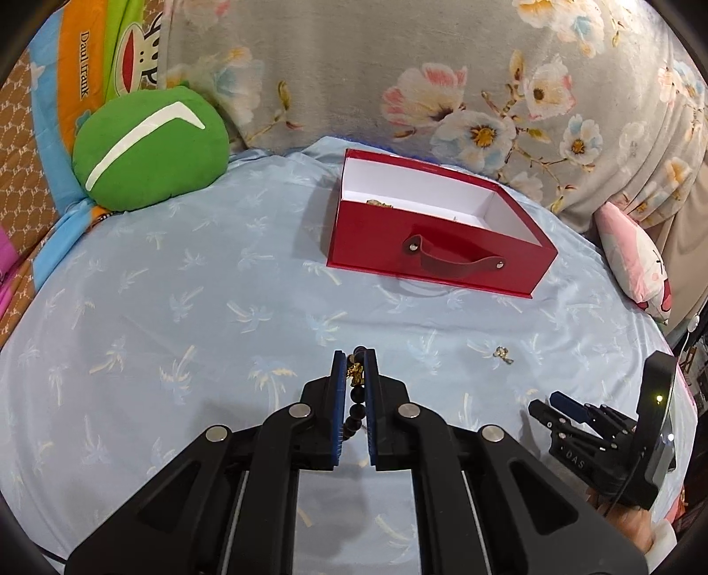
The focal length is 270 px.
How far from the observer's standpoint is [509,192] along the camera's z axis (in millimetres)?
626

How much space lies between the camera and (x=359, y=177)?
495 mm

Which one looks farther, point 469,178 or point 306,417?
point 469,178

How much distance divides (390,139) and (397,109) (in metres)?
0.08

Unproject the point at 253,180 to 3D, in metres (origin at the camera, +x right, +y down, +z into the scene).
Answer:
(-0.191, -0.202, 0.466)

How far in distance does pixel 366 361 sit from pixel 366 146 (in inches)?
21.78

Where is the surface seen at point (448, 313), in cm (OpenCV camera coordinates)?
(11.3, 3.2, 31.4)

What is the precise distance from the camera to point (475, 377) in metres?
0.25

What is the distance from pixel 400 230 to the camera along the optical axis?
1.005 ft

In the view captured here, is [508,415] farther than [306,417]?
Yes

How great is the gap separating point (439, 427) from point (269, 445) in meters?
0.05

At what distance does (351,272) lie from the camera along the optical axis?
340 millimetres

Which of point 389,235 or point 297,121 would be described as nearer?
point 389,235

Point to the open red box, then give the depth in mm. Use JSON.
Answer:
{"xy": [442, 247], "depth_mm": 319}

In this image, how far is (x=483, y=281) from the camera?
358 mm

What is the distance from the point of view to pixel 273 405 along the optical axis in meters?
0.20

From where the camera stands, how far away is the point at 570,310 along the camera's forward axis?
36.7cm

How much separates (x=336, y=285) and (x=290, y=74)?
46.7 centimetres

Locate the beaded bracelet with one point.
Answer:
(356,402)
